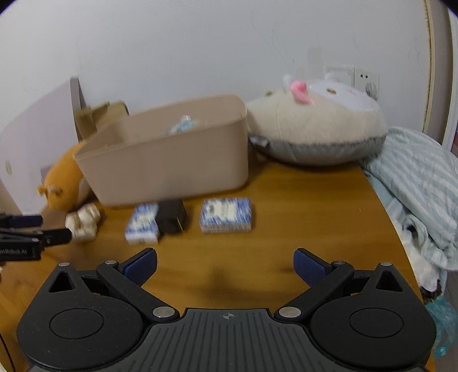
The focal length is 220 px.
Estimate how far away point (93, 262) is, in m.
0.26
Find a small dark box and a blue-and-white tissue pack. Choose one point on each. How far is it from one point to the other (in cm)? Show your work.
Small dark box: at (171, 217), depth ~ 26.7 cm
Blue-and-white tissue pack: at (229, 215), depth ~ 26.8 cm
Gap across the image ~ 7.5 cm
Depth gap = 26.8 - 26.7 = 0.1 cm
Straight-line distance = sqrt(gap across the image**2 + depth gap**2) = sqrt(7.5**2 + 0.1**2) = 7.5 cm
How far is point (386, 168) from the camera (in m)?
0.33
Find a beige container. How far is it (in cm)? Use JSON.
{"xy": [129, 163], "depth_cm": 28.0}
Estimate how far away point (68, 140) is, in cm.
59.0
